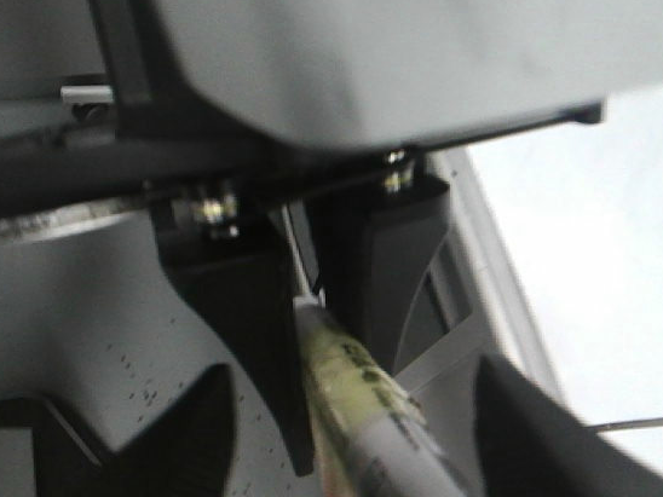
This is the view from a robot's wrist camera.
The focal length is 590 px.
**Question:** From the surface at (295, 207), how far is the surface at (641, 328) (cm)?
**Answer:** 18.2 centimetres

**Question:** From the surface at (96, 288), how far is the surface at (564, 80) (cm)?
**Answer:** 99.2 centimetres

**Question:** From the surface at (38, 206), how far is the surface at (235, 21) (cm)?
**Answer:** 4.5 centimetres

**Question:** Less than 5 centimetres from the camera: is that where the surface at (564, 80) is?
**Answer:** no

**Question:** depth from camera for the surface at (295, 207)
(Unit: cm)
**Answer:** 16.1 centimetres

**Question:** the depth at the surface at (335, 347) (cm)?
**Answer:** 13.7 centimetres

